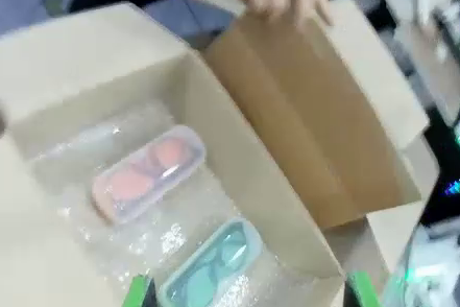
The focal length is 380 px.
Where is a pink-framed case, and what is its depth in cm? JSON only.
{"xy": [147, 173], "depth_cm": 44.3}
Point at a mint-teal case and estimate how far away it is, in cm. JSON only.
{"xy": [207, 272], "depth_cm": 43.3}
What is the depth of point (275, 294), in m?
0.526
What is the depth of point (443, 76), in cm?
213.1
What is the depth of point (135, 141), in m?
0.473
